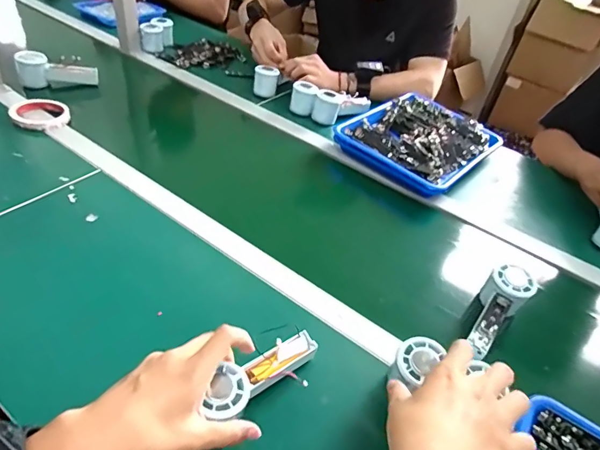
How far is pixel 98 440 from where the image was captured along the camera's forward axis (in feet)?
1.038

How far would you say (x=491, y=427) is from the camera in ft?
1.051

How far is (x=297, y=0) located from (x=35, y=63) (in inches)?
28.99

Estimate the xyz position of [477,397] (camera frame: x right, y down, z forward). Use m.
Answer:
(0.143, 0.139, 0.335)

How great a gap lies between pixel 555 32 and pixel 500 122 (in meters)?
0.529

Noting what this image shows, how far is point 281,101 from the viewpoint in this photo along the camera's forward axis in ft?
3.310

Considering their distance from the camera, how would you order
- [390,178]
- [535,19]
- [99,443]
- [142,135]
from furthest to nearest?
[535,19] → [142,135] → [390,178] → [99,443]

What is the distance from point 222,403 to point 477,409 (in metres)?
0.220

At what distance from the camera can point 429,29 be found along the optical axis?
110.1 cm

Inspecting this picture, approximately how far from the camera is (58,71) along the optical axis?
0.902 meters

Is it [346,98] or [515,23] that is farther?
[515,23]

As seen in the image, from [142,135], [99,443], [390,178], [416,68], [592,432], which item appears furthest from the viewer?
[142,135]

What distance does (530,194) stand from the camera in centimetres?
83.9

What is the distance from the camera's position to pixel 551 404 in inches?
17.83

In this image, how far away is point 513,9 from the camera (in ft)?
7.843

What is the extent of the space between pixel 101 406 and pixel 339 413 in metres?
0.238

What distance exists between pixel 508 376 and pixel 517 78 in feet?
8.331

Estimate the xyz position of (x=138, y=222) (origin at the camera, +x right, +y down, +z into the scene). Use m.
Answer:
(-0.247, -0.005, 0.637)

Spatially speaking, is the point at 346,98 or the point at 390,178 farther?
the point at 346,98

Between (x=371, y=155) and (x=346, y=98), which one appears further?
(x=346, y=98)

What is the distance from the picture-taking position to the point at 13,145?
0.715m

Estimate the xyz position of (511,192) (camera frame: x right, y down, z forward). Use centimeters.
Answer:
(42.2, -6.5, 83.1)

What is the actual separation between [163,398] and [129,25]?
3.359ft
